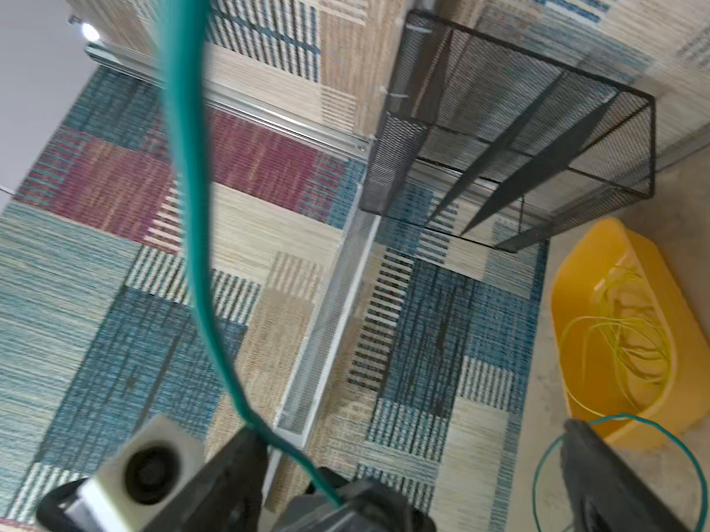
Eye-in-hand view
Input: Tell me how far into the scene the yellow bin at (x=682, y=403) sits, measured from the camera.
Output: I'd estimate 35.1 cm.
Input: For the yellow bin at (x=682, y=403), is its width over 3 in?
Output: Yes.
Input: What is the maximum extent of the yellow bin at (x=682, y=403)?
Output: My estimate is 24.6 cm.
